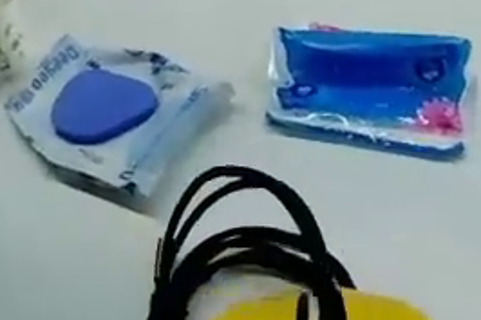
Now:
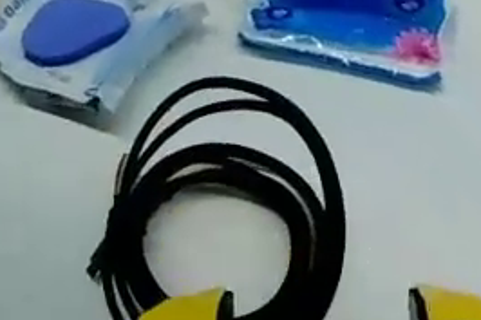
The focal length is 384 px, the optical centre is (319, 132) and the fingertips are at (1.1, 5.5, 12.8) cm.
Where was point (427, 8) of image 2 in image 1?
[448, 77]
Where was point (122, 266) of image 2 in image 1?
out of view
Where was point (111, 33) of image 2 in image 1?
[140, 112]
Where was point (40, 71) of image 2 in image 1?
[72, 149]
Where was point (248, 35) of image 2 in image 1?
[275, 114]
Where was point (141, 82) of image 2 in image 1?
[174, 164]
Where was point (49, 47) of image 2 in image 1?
[80, 125]
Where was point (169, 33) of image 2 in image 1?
[197, 115]
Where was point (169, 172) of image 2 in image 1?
[207, 257]
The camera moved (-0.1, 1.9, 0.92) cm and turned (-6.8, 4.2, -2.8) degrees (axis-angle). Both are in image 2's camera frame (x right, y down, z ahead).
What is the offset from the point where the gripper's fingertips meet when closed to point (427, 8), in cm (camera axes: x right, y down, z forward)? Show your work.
Same point in image 1: (448, 77)
Lens distortion: too large to triangulate
Estimated depth: about 23.4 cm
Right of the camera: about 7.1 cm
Down from the camera: about -8.1 cm
Offset = (right, down, depth) - fingertips = (7.1, -8.1, 23.4) - (1.1, 5.5, 12.8) = (6.0, -13.6, 10.6) cm
Is that point where the fingertips would close? no
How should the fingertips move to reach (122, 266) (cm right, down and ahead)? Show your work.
Same point in image 1: out of view, so can't triangulate
Estimated depth: about 14.7 cm
Right of the camera: about -8.8 cm
Down from the camera: about 6.0 cm
Offset = (right, down, depth) - fingertips = (-8.8, 6.0, 14.7) - (1.1, 5.5, 12.8) = (-9.9, 0.5, 1.9) cm
Is that point where the fingertips would close? no
